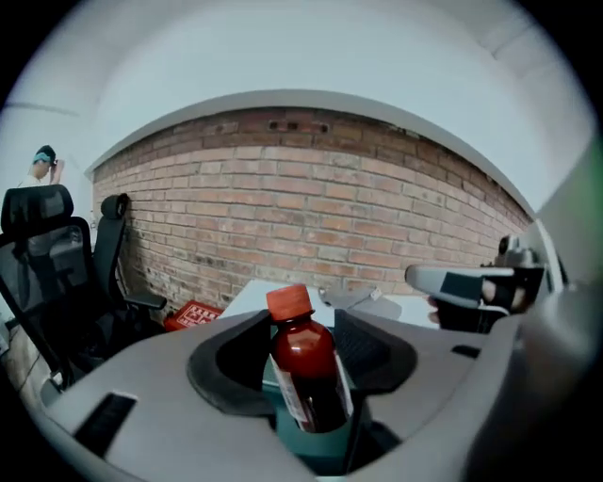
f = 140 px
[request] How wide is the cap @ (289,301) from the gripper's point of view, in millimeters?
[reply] 19 mm
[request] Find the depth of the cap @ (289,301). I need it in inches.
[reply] 3.3 in
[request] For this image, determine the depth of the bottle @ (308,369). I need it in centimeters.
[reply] 6.8 cm
